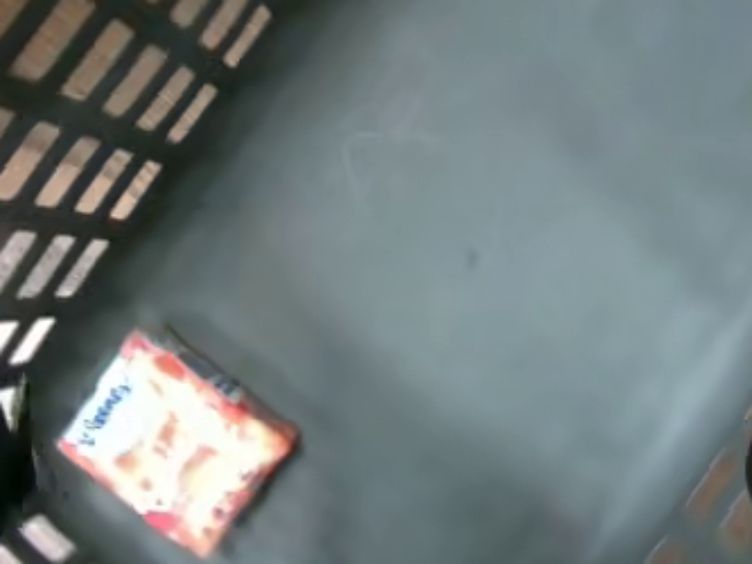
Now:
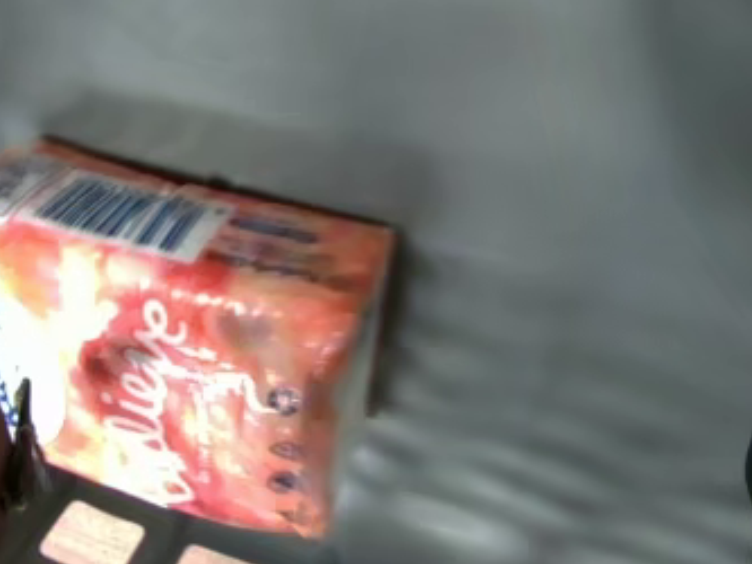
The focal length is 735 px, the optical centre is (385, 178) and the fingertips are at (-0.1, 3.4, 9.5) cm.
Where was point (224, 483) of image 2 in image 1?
[188, 506]
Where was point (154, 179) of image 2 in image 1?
[213, 366]
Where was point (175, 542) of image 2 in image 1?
[87, 560]
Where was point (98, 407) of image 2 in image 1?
[153, 448]
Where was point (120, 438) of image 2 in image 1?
[153, 468]
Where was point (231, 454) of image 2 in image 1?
[204, 492]
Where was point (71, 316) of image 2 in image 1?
[173, 403]
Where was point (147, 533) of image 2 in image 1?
[76, 551]
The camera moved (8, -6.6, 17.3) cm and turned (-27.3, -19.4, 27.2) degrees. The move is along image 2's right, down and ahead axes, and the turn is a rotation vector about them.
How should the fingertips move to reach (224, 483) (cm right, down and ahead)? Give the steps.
Same point in image 1: (188, 506)
Lens distortion: small
Corrected for the turn = (188, 506) rotated by (27.3, 19.4, -27.2) degrees = (519, 135)
Shift in y = 135 - 483 = -348 px
Pixels from centre = 135 - 178 = -43 px
Depth = (focal length × move down - pixels from centre × move ahead) / shift = (735 × (-6.6) - (-43) × 17.3) / (-348) = (-4851 - (-743.9)) / (-348) = -4107.1 / (-348) = 11.8 cm
Right of the camera = (x - centre x) × depth / focal length = (224 - 385) × 11.8 / 735 = -2.6 cm
Down from the camera = (y - centre y) × depth / focal length = (483 - 178) × 11.8 / 735 = 4.9 cm
Offset = (right, down, depth) - fingertips = (-2.6, 4.9, 11.8) - (-0.1, 3.4, 9.5) = (-2.5, 1.5, 2.3) cm
Between the fingers? no
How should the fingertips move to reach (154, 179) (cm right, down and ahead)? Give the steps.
Same point in image 1: (213, 366)
Lens distortion: small
Corrected for the turn = (213, 366) rotated by (27.3, 19.4, -27.2) degrees = (481, 16)
Shift in x = 481 - 154 = 327 px
Pixels from centre = 481 - 385 = 96 px
Depth = (focal length × move right - pixels from centre × move ahead) / shift = (735 × 8 - 96 × 17.3) / 327 = (5880 - 1660.8) / 327 = 4219.2 / 327 = 12.9 cm
Right of the camera = (x - centre x) × depth / focal length = (154 - 385) × 12.9 / 735 = -4.1 cm
Down from the camera = (y - centre y) × depth / focal length = (179 - 178) × 12.9 / 735 = 0.0 cm
Offset = (right, down, depth) - fingertips = (-4.1, 0.0, 12.9) - (-0.1, 3.4, 9.5) = (-4.0, -3.4, 3.4) cm
Between the fingers? no
